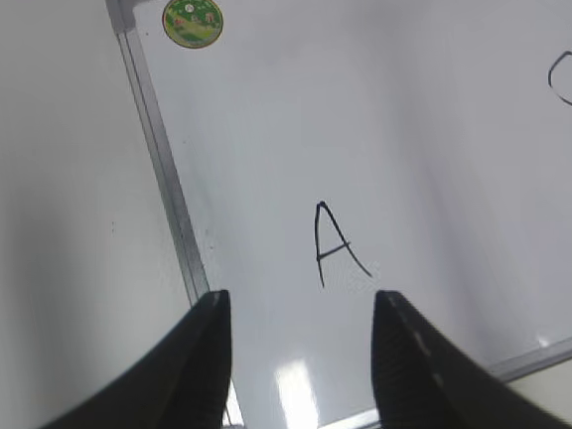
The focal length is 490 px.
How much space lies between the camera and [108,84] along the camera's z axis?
1.423ft

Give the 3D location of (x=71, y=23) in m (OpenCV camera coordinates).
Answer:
(-0.192, -0.171, 0.435)

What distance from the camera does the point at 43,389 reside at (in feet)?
1.31

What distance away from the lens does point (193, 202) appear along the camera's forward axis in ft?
1.41

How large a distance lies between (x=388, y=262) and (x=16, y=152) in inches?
13.37

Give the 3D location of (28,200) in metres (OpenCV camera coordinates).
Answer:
(-0.217, -0.012, 0.414)

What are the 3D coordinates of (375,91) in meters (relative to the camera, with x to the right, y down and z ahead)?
(0.087, -0.118, 0.468)

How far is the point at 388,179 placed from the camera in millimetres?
461

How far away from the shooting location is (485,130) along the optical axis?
1.578 ft

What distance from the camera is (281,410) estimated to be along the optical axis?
0.42 m

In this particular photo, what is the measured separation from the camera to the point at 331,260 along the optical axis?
44.4 cm

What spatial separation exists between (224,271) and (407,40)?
0.29 meters

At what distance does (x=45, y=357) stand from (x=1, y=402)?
0.05 meters

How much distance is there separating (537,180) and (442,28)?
0.18 m

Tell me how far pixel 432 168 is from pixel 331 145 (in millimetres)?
101

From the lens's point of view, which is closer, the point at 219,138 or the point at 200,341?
the point at 200,341

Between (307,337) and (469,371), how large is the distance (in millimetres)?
360

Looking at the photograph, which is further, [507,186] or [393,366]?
[507,186]

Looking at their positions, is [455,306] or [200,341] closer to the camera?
[200,341]

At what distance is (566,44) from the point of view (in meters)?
0.51

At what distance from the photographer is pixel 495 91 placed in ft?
1.60
